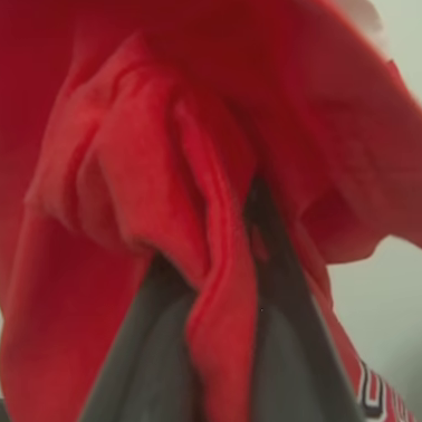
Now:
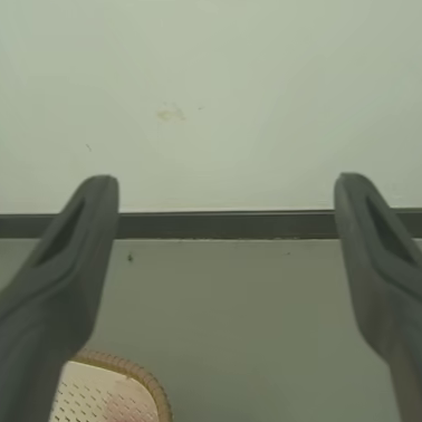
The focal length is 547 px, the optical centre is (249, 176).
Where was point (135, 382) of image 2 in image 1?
out of view
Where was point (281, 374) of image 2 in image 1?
out of view
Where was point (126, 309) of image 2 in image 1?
out of view
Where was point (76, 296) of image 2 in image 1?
on the gripper
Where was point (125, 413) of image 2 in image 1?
out of view
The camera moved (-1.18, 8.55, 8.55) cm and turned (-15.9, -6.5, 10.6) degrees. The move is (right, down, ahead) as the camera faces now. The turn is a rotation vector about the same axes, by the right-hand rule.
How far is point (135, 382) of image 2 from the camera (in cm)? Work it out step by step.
Same point in image 1: out of view, so can't triangulate
Depth by eye ~ 46.0 cm
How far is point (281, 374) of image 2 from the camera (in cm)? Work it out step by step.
Same point in image 1: out of view, so can't triangulate
Depth by eye ~ 58.8 cm
